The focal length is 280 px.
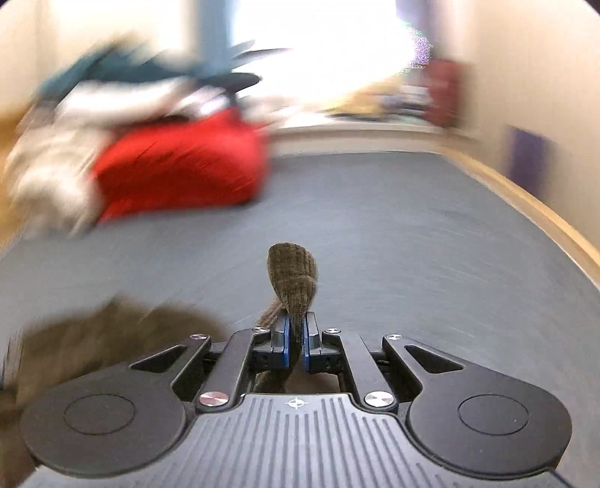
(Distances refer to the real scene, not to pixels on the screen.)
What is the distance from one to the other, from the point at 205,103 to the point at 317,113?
0.703 meters

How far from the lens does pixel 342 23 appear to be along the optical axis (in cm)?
143.9

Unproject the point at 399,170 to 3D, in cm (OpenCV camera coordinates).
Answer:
(38.6, -30.6, 97.7)

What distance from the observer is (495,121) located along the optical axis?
980 mm

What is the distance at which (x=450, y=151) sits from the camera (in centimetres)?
108.8

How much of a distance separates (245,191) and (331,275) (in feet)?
1.348

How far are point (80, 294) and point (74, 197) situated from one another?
1.471 ft

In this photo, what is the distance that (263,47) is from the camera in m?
1.607

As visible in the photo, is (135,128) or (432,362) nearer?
(432,362)

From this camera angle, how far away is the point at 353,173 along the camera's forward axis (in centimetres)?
97.8

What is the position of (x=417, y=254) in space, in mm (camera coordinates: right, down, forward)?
(251, 5, 544)

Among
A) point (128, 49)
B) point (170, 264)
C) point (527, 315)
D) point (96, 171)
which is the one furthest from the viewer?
point (128, 49)

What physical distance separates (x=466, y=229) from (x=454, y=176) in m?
0.424

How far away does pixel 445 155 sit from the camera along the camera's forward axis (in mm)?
1118

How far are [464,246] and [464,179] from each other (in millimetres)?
500

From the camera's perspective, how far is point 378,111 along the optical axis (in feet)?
4.014

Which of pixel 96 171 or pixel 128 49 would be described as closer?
pixel 96 171

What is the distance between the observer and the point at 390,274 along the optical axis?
1.644 ft

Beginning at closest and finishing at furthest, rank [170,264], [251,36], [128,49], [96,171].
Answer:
[170,264] < [96,171] < [128,49] < [251,36]

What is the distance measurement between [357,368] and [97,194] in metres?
1.020

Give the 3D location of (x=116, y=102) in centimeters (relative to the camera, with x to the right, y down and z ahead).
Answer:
(-63.1, -52.0, 71.8)

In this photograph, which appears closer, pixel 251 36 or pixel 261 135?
pixel 261 135

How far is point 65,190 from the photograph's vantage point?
2.395 ft
